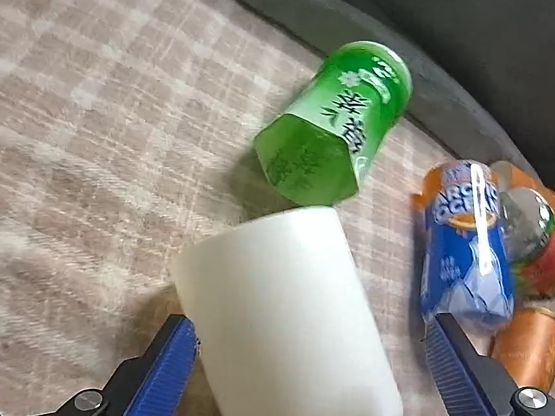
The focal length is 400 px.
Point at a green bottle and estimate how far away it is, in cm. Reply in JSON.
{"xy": [318, 151], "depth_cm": 20.0}
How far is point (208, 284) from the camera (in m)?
0.130
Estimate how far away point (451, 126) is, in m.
0.373
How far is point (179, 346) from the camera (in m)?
0.103
